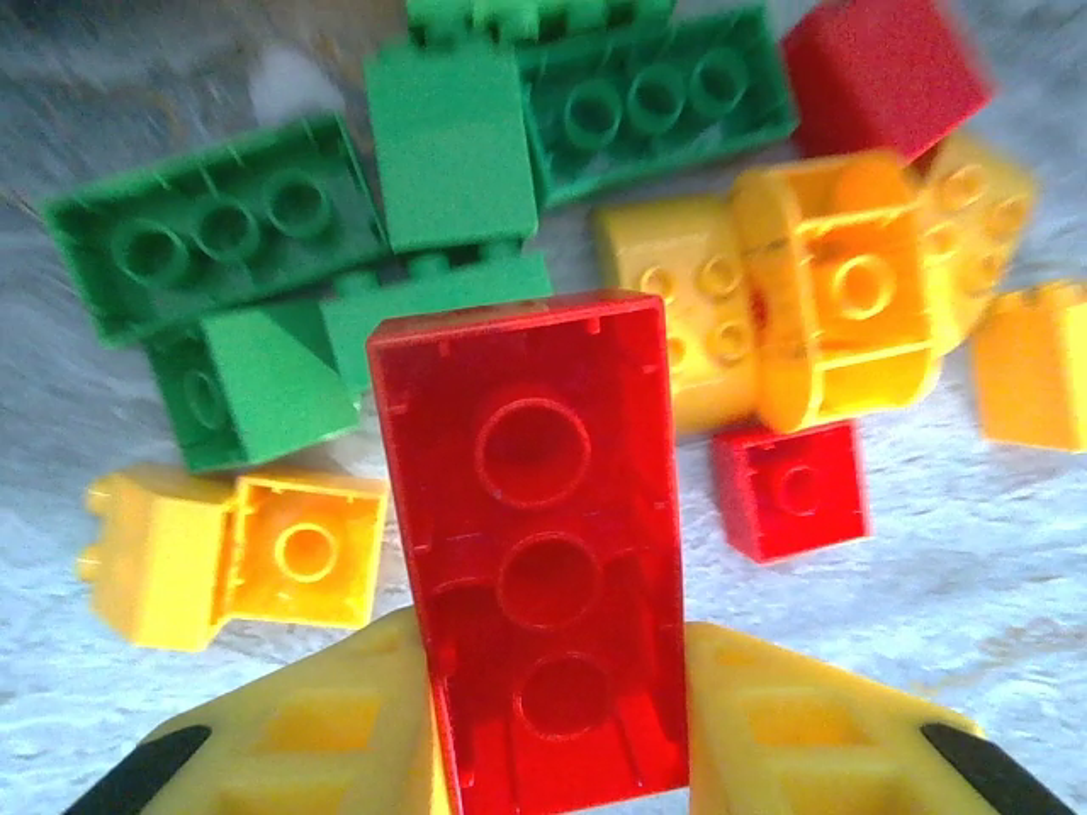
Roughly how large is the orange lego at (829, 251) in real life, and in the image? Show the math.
True size ≈ 6.0 cm
Endpoints: (817, 160), (853, 416)
Apparent size = √((853 − 817)² + (416 − 160)²) = 259 px
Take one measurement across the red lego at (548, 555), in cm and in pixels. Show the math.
True size ≈ 3.0 cm
Endpoints: (410, 573), (678, 539)
Apparent size = √((678 − 410)² + (573 − 539)²) = 270 px
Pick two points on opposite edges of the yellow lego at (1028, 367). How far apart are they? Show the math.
True size ≈ 4.4 cm
Endpoints: (1028, 291), (1028, 445)
Apparent size = 445 − 291 = 154 px
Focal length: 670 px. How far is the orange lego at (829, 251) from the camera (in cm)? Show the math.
Distance from the camera = focal length × true size ÷ apparent size = 670 × 6.0 ÷ 259 = 15.5 cm
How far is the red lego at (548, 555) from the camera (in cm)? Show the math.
Distance from the camera = focal length × true size ÷ apparent size = 670 × 3.0 ÷ 270 = 7.4 cm
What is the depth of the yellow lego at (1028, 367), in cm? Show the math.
Distance from the camera = focal length × true size ÷ apparent size = 670 × 4.4 ÷ 154 = 19.1 cm
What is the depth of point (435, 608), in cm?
7.4
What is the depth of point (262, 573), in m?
0.149
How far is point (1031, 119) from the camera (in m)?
0.197
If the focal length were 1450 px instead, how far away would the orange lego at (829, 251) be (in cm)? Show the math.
Distance from the camera = focal length × true size ÷ apparent size = 1450 × 6.0 ÷ 259 = 33.6 cm
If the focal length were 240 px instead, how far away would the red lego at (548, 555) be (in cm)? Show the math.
Distance from the camera = focal length × true size ÷ apparent size = 240 × 3.0 ÷ 270 = 2.7 cm
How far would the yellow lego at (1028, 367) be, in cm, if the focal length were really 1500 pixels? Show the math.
Distance from the camera = focal length × true size ÷ apparent size = 1500 × 4.4 ÷ 154 = 42.9 cm
